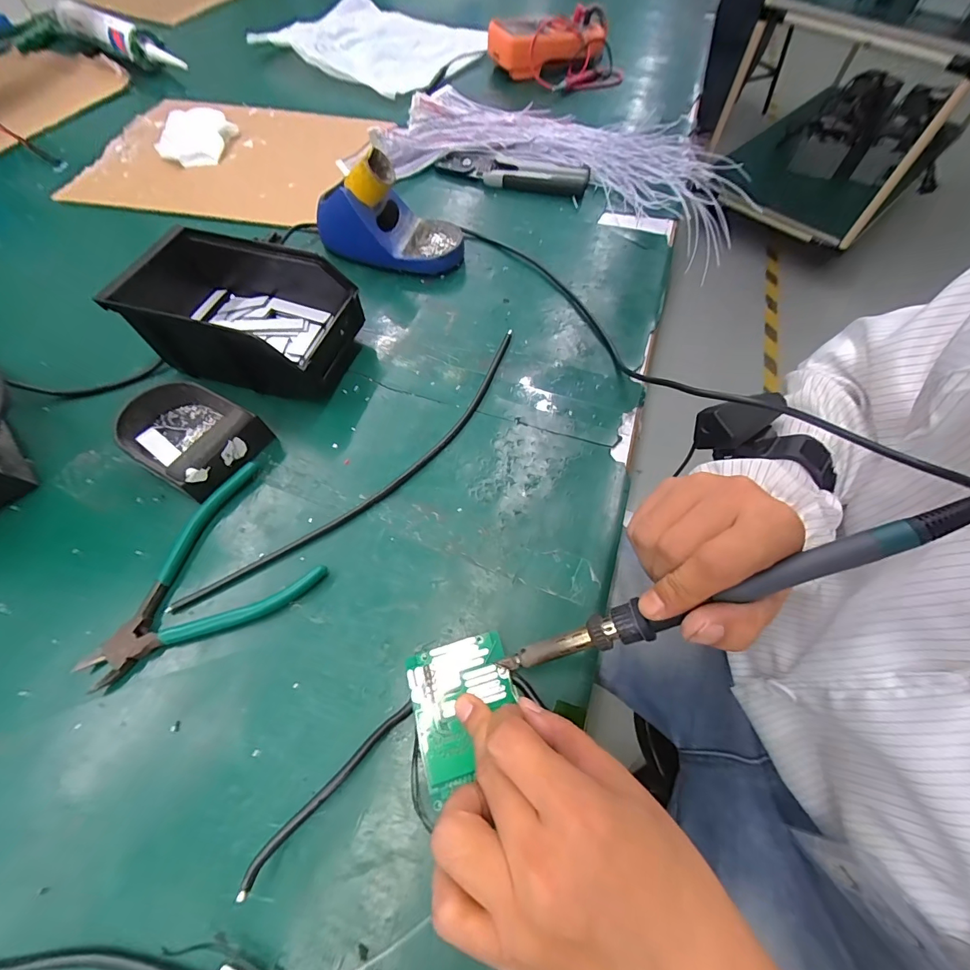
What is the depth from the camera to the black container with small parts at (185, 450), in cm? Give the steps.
Edges: (135, 398), (240, 468)
True span across the view: about 10.0 cm
Apparent span = sqrt((240 - 135)^2 + (468 - 398)^2) = 126 px
Focal length: about 420 px
Distance = focal length * true span / apparent span = 420 * 10.0 / 126 = 33.3 cm
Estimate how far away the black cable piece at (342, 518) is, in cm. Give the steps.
Edges: (170, 614), (512, 337)
True span across the view: about 34.9 cm
Apparent span = sqrt((512 - 170)^2 + (614 - 337)^2) = 440 px
Distance = focal length * true span / apparent span = 420 * 34.9 / 440 = 33.3 cm
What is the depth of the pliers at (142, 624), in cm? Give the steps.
Edges: (258, 462), (94, 689)
True span across the view: about 19.2 cm
Apparent span = sqrt((258 - 94)^2 + (689 - 462)^2) = 280 px
Distance = focal length * true span / apparent span = 420 * 19.2 / 280 = 28.8 cm
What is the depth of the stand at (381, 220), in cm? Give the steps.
Edges: (353, 167), (456, 270)
True span across the view: about 15.3 cm
Apparent span = sqrt((456 - 353)^2 + (270 - 167)^2) = 146 px
Distance = focal length * true span / apparent span = 420 * 15.3 / 146 = 44.0 cm
